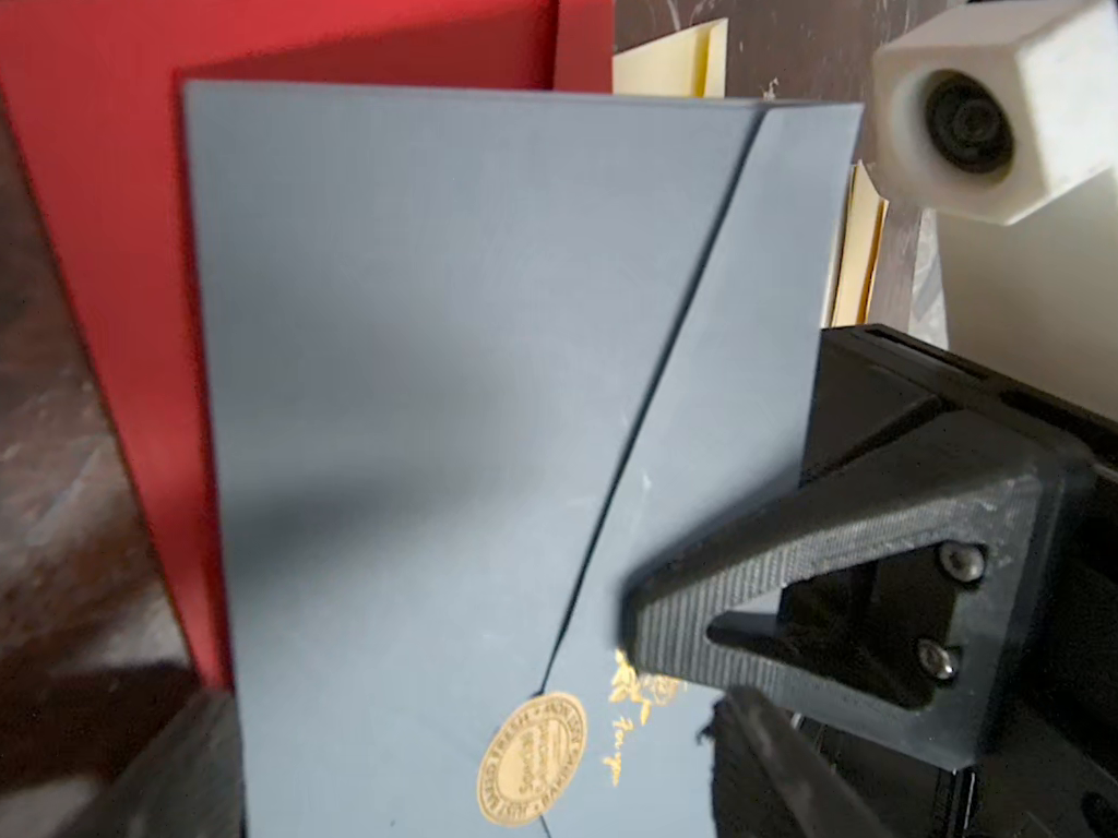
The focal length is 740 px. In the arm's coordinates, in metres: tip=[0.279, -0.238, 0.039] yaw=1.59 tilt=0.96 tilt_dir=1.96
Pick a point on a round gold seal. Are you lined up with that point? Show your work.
Round gold seal: at (530, 757)
Going straight down, the gripper lands at: (353, 659)
Gap right in the picture ≈ 0.033 m
Gap up in the picture ≈ -0.032 m
Picture right, in the arm's axes = (cos(yaw), sin(yaw)) = (cos(1.59), sin(1.59)) = (-0.019, 1.000)
Picture up, in the arm's axes = (-sin(yaw), cos(yaw)) = (-1.000, -0.019)
Move = gap right * picture right + gap up * picture up = 0.033 * (-0.019, 1.000) + (-0.032) * (-1.000, -0.019) = (0.031, 0.034) m
Target = tip + move = (0.279, -0.238) + (0.031, 0.034) = (0.310, -0.204) m
Distance to move = sqrt(0.031^2 + 0.034^2) = 0.046 m
Lined up (within 0.02 m)? 0.046 >= 0.02, so no
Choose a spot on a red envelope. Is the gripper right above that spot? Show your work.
Red envelope: at (113, 169)
Going straight down, the gripper lands at: (353, 659)
Gap right in the picture ≈ -0.028 m
Gap up in the picture ≈ 0.067 m
Picture right, in the arm's axes = (cos(yaw), sin(yaw)) = (cos(1.59), sin(1.59)) = (-0.019, 1.000)
Picture up, in the arm's axes = (-sin(yaw), cos(yaw)) = (-1.000, -0.019)
Move = gap right * picture right + gap up * picture up = -0.028 * (-0.019, 1.000) + 0.067 * (-1.000, -0.019) = (-0.066, -0.029) m
Target = tip + move = (0.279, -0.238) + (-0.066, -0.029) = (0.213, -0.267) m
Distance to move = sqrt((-0.066)^2 + (-0.029)^2) = 0.072 m
Lined up (within 0.02 m)? 0.072 >= 0.02, so no
